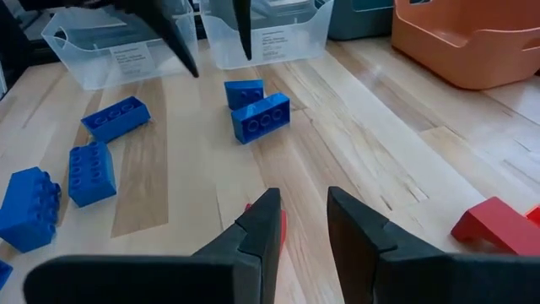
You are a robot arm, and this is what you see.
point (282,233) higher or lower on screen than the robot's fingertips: Lower
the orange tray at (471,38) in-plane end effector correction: Right by 20.9 cm, then up by 7.0 cm
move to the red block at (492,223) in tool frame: Right by 13.4 cm, then down by 5.1 cm, then forward by 5.9 cm
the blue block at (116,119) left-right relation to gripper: Left
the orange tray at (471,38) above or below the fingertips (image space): Above
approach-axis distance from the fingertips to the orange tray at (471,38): 23.9 cm
